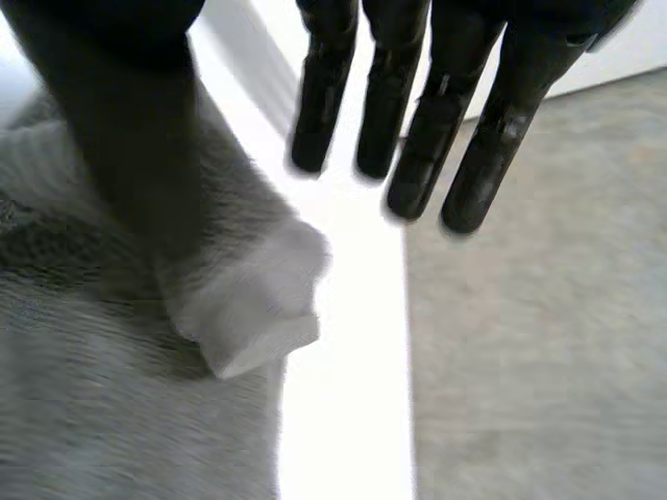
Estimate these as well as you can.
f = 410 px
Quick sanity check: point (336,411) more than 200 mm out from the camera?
Yes
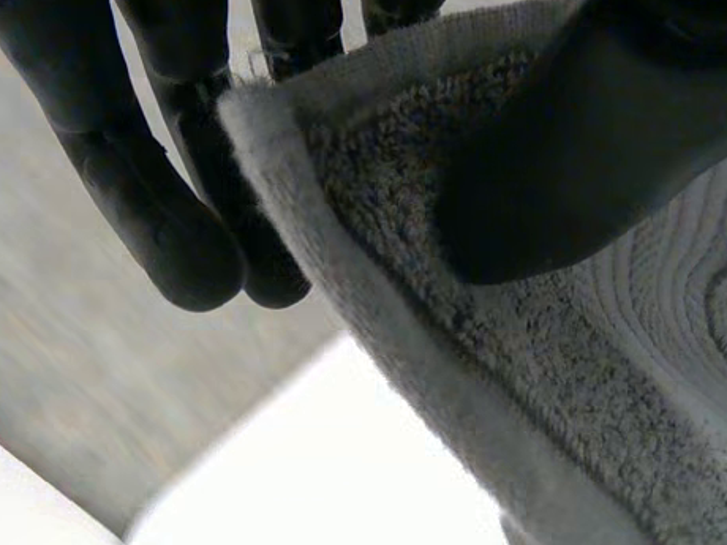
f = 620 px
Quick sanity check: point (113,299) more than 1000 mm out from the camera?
No
